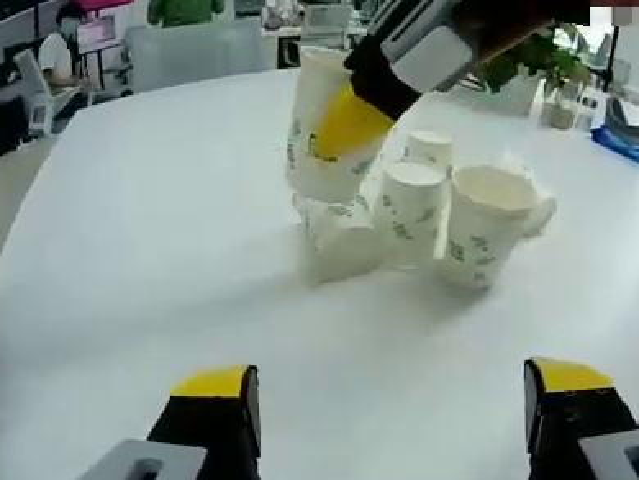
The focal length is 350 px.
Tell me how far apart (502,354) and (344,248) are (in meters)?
0.156

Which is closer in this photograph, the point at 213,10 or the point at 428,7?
the point at 428,7

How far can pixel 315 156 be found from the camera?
0.190 m

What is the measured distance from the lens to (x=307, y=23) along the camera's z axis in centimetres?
249.3

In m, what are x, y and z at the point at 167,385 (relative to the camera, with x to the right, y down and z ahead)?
(-0.115, 0.107, 0.222)

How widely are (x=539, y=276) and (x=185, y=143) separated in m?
0.569

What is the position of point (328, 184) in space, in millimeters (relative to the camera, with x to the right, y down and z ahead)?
(5, -33, 203)

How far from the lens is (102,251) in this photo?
0.339m

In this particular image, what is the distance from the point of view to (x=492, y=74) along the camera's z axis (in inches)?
27.65

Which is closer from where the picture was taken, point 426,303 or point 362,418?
point 362,418

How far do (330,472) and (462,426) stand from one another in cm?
9.0

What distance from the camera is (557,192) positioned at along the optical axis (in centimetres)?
42.1

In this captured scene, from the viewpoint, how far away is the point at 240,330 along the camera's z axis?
26.5cm

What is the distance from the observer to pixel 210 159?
509 mm

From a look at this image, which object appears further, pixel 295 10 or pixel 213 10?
pixel 295 10

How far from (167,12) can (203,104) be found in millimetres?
1730

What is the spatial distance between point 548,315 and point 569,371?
21.3 centimetres

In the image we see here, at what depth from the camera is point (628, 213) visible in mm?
370

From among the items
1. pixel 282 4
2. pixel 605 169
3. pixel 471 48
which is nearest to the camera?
pixel 471 48

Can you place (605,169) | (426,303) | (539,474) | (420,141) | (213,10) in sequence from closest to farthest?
(539,474) < (426,303) < (420,141) < (605,169) < (213,10)

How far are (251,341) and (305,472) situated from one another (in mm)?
109

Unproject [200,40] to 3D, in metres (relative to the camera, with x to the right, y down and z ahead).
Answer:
(-0.414, -0.618, 0.937)

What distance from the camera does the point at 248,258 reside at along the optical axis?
13.12 inches
